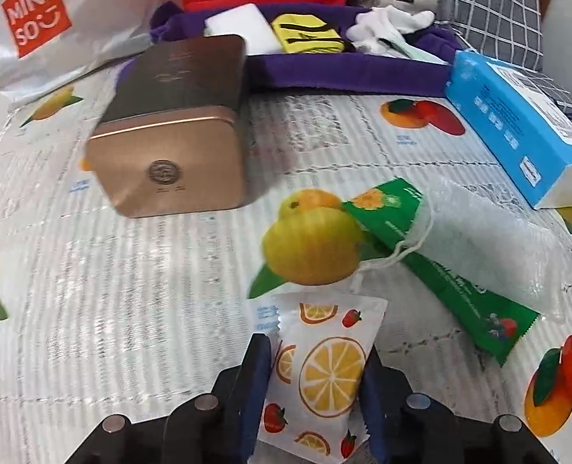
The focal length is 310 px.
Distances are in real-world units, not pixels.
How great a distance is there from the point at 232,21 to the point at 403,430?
1.030 ft

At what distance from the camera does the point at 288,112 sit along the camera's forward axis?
9.23 inches

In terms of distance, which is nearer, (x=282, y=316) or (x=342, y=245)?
(x=282, y=316)

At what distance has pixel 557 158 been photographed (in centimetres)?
15.1

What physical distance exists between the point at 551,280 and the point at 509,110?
136mm

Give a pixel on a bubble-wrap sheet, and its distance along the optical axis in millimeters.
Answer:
(489,237), 167 millimeters

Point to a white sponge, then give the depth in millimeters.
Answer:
[240, 26], 237 millimeters

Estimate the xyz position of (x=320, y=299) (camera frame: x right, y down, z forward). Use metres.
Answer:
(0.013, 0.025, 0.113)

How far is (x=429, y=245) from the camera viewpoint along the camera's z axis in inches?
6.41

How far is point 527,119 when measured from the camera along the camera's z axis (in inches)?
6.75

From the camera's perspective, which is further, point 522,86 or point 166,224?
point 522,86

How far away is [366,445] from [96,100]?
36.2cm

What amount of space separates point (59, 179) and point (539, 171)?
36.5 centimetres

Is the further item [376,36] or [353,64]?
[376,36]

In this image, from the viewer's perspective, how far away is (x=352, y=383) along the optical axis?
91 mm

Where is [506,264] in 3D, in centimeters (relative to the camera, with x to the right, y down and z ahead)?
(13.2, 1.6, 15.3)

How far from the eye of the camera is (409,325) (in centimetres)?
13.6

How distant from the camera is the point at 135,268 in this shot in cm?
15.3

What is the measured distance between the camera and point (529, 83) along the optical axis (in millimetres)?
209
